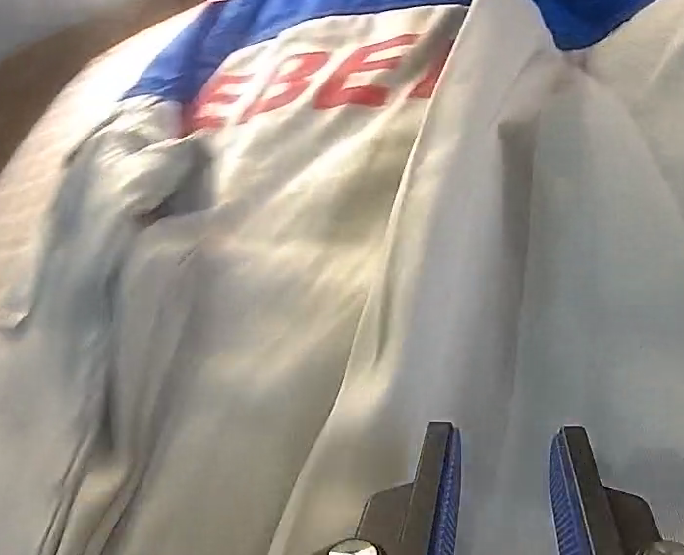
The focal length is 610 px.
- point-to-point distance the large light-grey jacket at pixel (252,307)–point (299,383): 4.3 cm
- nearest pick (the large light-grey jacket at pixel (252,307), point (264,119)): The large light-grey jacket at pixel (252,307)
- d(point (162,211), point (144,539)): 14.1 cm
- point (144,539) distance to camera: 20.0 cm
